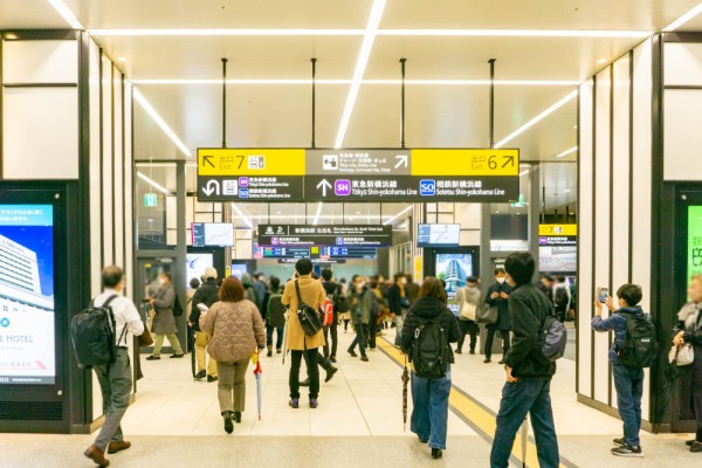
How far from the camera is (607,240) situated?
632 centimetres

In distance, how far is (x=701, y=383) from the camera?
16.5 ft

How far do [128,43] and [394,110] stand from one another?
3.67 metres

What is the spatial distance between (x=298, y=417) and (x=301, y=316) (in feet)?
3.36

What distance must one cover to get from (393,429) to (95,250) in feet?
10.7

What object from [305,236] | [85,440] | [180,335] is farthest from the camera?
[305,236]

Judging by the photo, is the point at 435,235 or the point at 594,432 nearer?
the point at 594,432

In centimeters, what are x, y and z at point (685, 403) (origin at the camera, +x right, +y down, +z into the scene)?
(309, 156, 552)

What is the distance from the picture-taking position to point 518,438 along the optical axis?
5.33 meters

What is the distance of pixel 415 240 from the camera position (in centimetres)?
1552

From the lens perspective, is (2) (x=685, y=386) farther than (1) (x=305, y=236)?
No

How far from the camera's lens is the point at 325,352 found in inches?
361

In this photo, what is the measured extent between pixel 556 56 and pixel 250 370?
621cm

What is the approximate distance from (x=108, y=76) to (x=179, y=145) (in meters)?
4.08

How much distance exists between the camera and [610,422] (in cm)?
597

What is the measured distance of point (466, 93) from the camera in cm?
742

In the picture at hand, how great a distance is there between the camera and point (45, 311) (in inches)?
213

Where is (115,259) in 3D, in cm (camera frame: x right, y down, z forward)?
(-243, 26, 613)

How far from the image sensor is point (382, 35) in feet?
18.4

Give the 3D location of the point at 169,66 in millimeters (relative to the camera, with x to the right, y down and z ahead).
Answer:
(-1954, -1803, 6402)

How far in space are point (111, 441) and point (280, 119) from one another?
5.15 meters

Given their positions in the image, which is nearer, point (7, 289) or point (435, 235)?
point (7, 289)

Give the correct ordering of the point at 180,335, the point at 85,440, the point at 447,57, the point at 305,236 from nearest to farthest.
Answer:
the point at 85,440 < the point at 447,57 < the point at 180,335 < the point at 305,236
